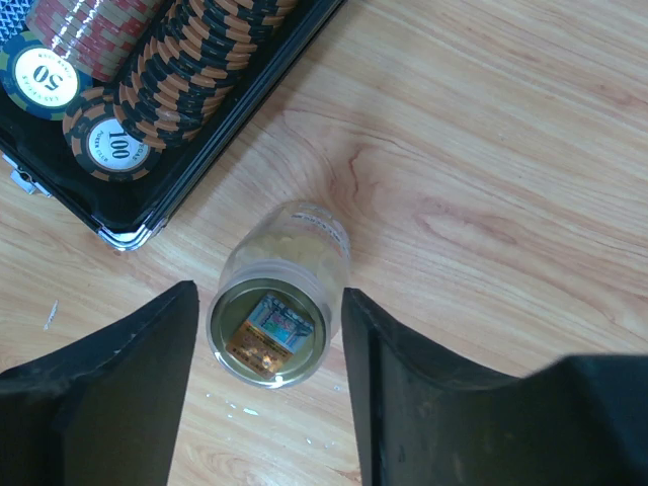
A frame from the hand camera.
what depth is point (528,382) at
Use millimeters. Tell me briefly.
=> Its depth is about 41 mm.
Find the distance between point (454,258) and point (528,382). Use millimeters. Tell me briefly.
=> It comes to 187 mm.
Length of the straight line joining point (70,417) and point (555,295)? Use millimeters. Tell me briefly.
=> Around 223 mm, point to point.
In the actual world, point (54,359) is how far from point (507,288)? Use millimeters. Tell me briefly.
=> Just about 204 mm.
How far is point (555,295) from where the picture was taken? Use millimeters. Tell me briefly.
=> Estimated at 225 mm.
